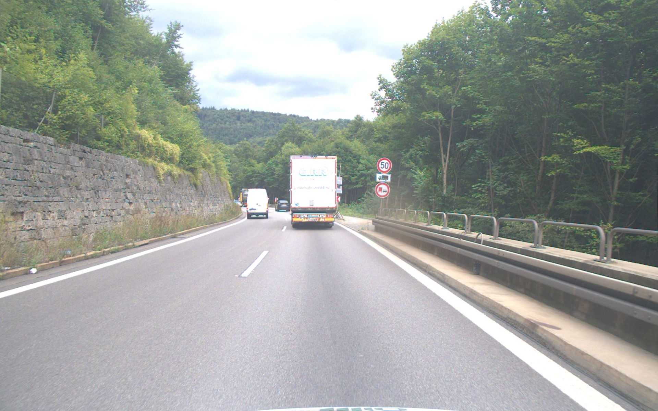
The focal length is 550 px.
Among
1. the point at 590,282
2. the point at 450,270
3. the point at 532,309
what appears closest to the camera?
the point at 590,282

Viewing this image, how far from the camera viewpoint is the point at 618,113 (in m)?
18.4

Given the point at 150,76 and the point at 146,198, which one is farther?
the point at 150,76

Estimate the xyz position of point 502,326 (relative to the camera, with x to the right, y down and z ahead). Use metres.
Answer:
(2.12, 1.50, 6.97)

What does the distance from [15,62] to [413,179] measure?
169 feet

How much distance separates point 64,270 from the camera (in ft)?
41.1

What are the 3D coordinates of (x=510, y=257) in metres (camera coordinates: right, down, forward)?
(2.89, 0.87, 9.08)

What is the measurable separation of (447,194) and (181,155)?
1689 cm

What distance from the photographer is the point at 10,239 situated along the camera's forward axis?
11.0 meters

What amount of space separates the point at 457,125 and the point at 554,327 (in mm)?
27506

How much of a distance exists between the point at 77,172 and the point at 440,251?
1154 cm

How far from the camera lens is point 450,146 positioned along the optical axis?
106ft

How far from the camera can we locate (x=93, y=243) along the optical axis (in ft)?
52.4

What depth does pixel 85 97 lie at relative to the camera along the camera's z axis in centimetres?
1847

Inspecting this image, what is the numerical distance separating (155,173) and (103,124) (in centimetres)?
525

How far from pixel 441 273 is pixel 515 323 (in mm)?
4315

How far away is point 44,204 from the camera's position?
49.0ft

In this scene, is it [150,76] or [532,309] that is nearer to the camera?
[532,309]

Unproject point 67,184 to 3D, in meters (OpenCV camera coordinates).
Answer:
(-8.03, -0.50, 16.67)

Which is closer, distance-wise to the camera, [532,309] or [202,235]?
[532,309]

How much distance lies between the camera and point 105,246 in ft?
52.9

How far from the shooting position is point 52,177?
1572 cm

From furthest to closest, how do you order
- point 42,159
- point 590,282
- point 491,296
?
point 42,159 > point 491,296 > point 590,282
